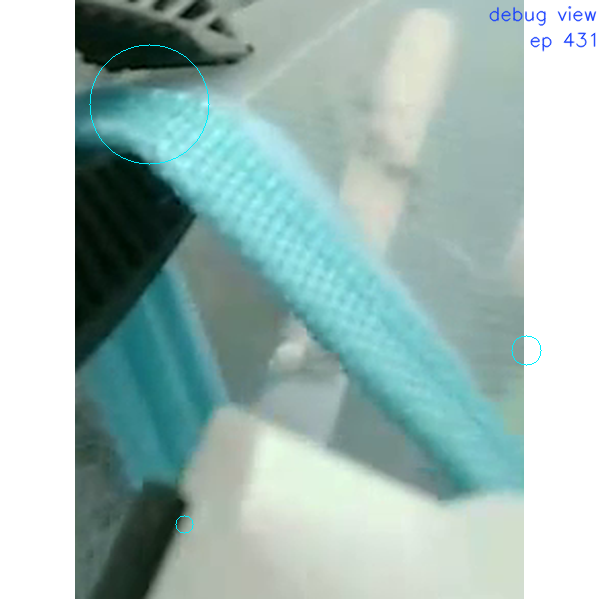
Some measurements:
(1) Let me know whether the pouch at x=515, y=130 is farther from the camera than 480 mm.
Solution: Nope
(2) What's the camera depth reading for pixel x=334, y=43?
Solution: 180 mm
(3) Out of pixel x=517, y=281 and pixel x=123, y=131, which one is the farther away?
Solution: Pixel x=517, y=281
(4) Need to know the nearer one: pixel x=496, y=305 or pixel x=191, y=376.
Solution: Pixel x=191, y=376
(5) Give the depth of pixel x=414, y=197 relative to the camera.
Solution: 190 mm
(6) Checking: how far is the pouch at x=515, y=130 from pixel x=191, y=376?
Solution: 102 mm
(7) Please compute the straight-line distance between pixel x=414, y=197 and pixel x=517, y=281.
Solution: 32 mm
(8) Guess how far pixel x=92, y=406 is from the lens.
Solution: 178 mm
